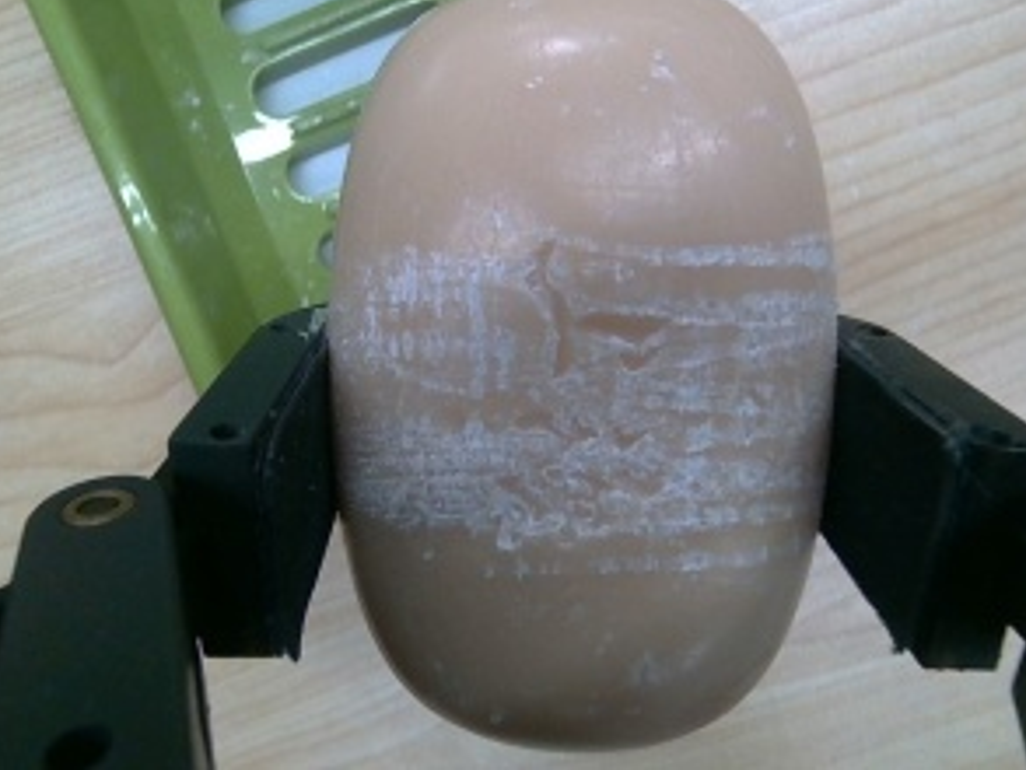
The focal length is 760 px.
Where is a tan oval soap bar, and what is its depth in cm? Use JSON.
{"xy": [586, 302], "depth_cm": 6.3}
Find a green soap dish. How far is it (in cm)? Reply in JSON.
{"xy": [218, 29], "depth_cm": 15.5}
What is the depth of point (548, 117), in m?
0.063
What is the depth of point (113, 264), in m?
0.169
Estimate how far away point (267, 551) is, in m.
0.065
